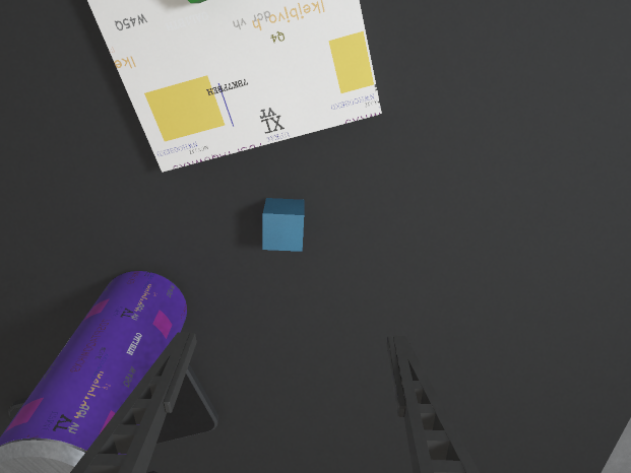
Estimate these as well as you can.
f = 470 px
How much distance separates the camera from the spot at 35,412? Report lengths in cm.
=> 19.3 centimetres
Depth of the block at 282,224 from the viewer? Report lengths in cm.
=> 25.9 centimetres
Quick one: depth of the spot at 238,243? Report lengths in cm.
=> 28.9 centimetres
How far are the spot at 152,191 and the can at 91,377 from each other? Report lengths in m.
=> 0.109 metres
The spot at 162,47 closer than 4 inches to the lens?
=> no
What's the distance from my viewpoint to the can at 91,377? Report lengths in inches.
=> 8.3 inches
